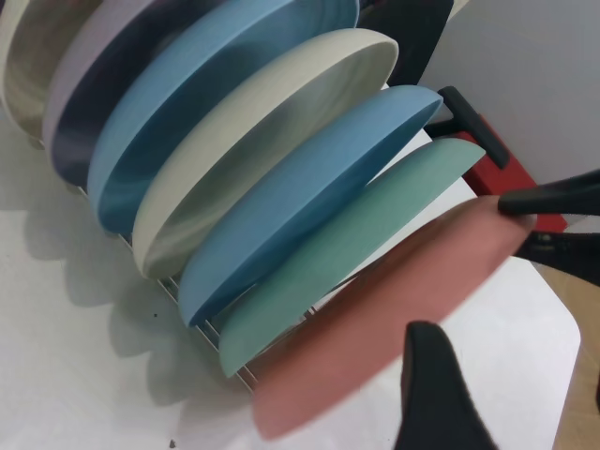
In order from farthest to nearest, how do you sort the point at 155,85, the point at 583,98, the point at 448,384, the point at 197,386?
the point at 583,98
the point at 197,386
the point at 155,85
the point at 448,384

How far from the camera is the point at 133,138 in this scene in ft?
0.91

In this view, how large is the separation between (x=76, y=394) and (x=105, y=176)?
5.01 inches

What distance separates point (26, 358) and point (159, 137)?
14.9 centimetres

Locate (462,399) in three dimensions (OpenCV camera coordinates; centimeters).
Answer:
(2.6, 2.8, 9.4)

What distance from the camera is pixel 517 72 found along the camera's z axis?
179.4 centimetres

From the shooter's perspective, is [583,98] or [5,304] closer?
[5,304]

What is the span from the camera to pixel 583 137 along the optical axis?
177.0 centimetres

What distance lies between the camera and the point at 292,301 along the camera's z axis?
0.28 metres

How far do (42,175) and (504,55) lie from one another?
1.70m

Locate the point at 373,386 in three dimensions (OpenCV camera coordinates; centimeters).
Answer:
(5.6, 13.1, 48.2)

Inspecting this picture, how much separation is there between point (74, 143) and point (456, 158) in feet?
0.70

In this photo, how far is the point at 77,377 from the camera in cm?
33.1

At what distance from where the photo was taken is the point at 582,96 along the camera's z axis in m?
1.72

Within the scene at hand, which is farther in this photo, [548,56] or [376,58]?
[548,56]

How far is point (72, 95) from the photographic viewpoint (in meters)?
0.29

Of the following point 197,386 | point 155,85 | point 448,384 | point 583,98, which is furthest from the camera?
point 583,98

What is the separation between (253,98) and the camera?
0.27 meters

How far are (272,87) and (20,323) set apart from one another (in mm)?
196

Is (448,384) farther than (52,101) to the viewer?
No

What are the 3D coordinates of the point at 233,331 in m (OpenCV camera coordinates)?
(-0.039, 0.054, 0.310)

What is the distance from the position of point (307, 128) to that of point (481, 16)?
1.58m

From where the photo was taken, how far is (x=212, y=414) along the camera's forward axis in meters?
0.37
